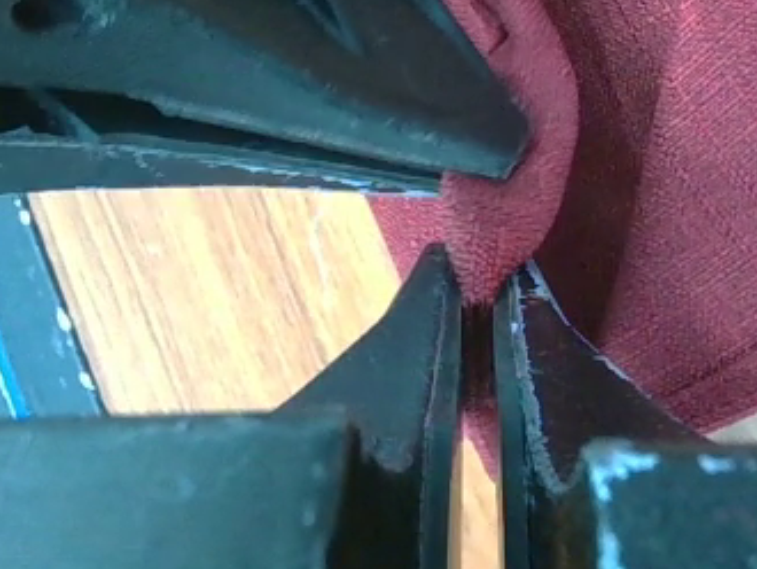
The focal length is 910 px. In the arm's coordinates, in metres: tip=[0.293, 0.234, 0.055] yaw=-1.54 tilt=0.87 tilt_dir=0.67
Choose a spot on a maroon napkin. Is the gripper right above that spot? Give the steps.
Maroon napkin: pixel (716, 216)
Spot straight below the gripper: (563, 226)
Gap right in the image ≈ 0.028 m
Gap up in the image ≈ 0.006 m
Image right, in the arm's axes = (cos(yaw), sin(yaw)) = (cos(-1.54), sin(-1.54)) = (0.031, -1.000)
Image up, in the arm's axes = (-sin(yaw), cos(yaw)) = (1.000, 0.031)
Move = gap right * image right + gap up * image up = 0.028 * (0.031, -1.000) + 0.006 * (1.000, 0.031) = (0.007, -0.028) m
Goal = tip + move = (0.293, 0.234) + (0.007, -0.028) = (0.300, 0.206) m
Length of the move = sqrt(0.007^2 + (-0.028)^2) = 0.029 m
Lined up (within 0.02 m)? 0.029 >= 0.02, so no
